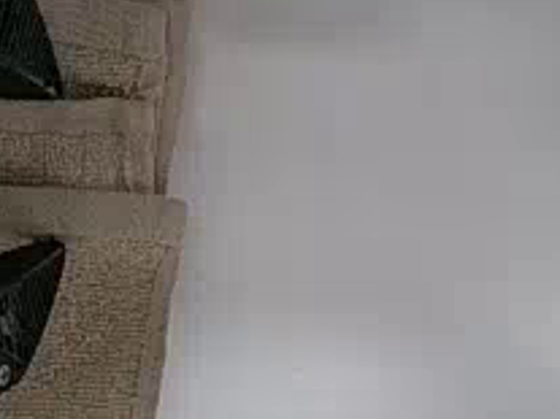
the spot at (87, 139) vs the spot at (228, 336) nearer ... The spot at (87, 139).
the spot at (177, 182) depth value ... 242mm.
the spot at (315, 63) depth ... 250mm.
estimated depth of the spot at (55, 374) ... 211mm.
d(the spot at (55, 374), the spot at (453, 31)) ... 225mm.
